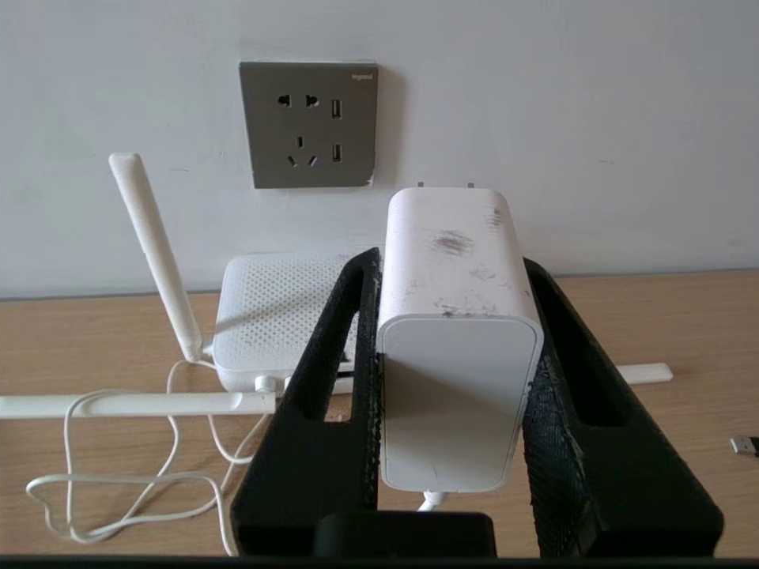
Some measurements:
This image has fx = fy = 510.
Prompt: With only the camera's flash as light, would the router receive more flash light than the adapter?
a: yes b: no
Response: b: no

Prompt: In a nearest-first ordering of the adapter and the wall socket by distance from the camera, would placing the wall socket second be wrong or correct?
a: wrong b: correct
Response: b: correct

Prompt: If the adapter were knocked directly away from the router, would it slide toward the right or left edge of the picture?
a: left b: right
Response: b: right

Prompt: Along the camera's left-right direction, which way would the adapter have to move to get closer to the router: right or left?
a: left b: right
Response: a: left

